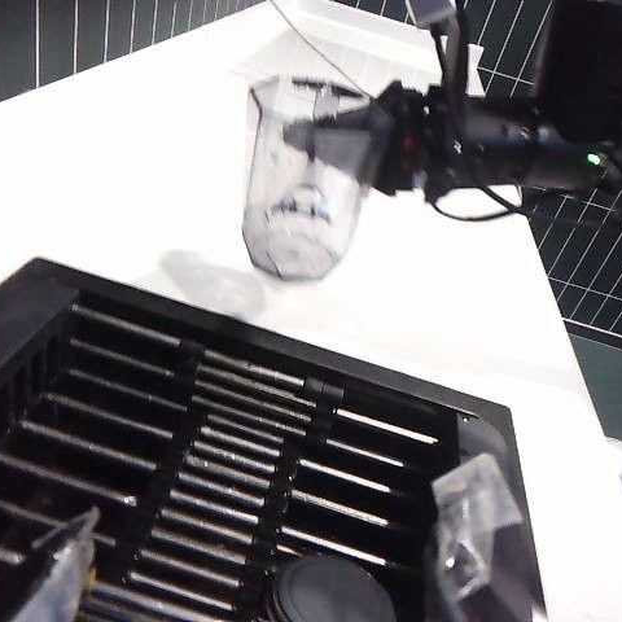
Which way should the end effector shift to line up with the dark slatted rack @ (205,441), left or right?
Looks like left.
To grab the round drain plug @ (318,590), do I steer left or right?
From what I can see, right.
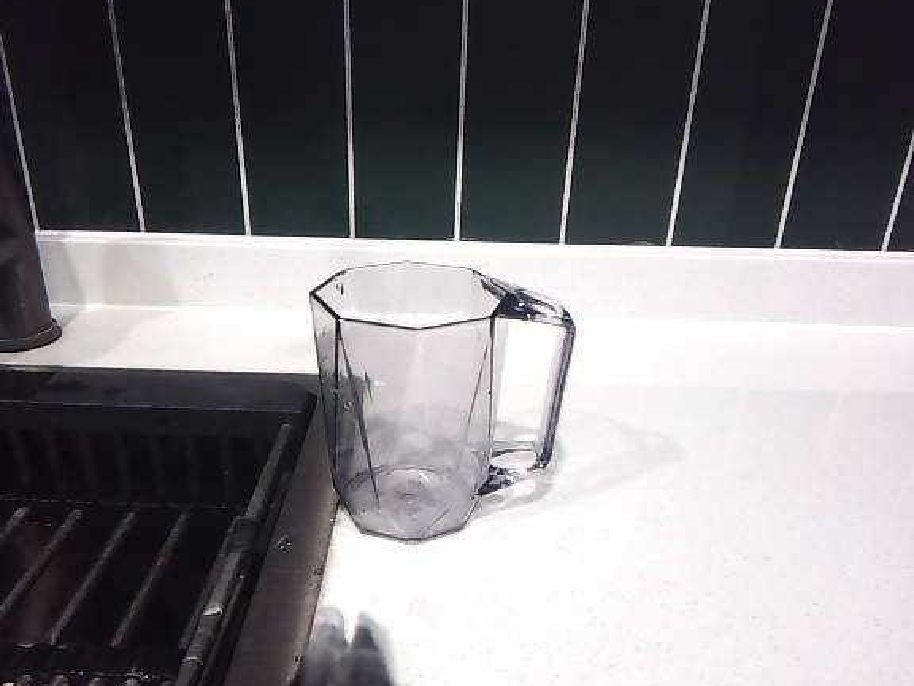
Which way should the end effector shift to line up with the dark slatted rack @ (40,570), left or right?
Looks like left.
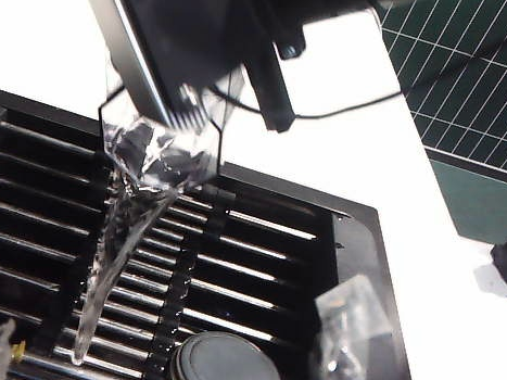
Which way should the end effector shift to line up with the round grey drain plug @ (225,372), left or right?
Looks like right.
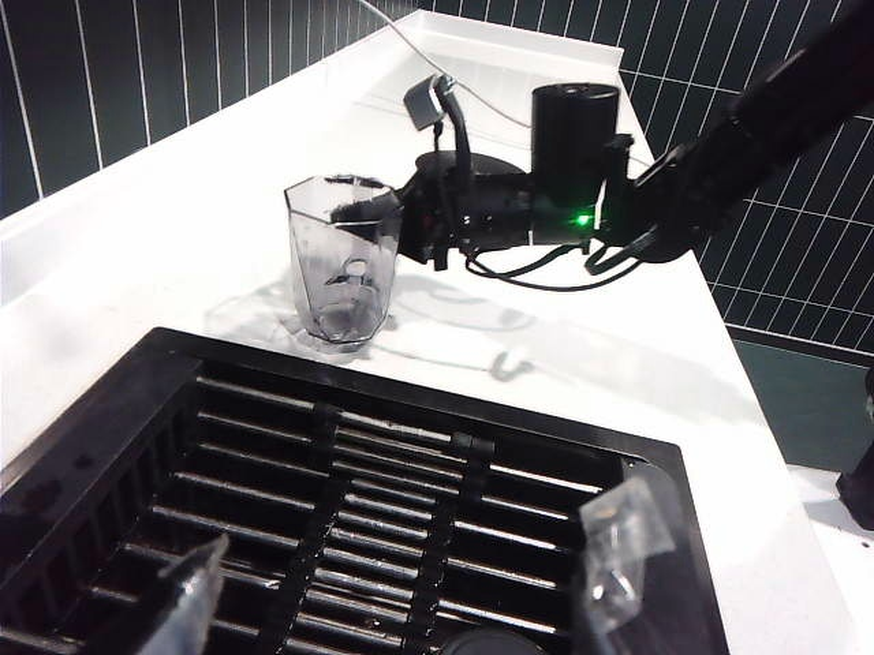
Which way should the end effector shift to line up with the upright mug @ (342,259), left or right?
Looks like left.
